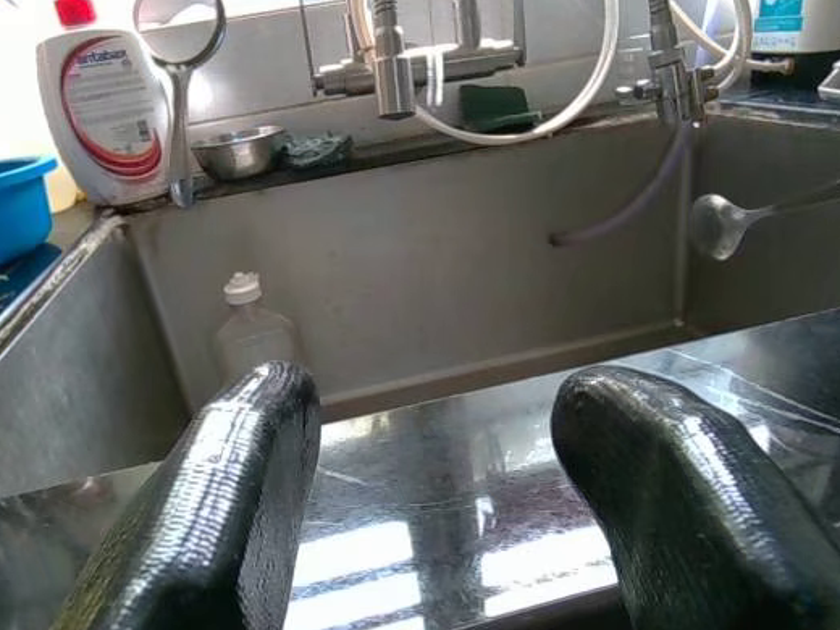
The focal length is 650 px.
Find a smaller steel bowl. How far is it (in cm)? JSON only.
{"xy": [233, 154], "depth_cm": 54.3}
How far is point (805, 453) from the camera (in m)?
0.14
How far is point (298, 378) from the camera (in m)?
0.10
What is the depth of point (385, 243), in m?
0.60
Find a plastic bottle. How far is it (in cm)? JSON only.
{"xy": [104, 100], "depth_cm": 50.7}
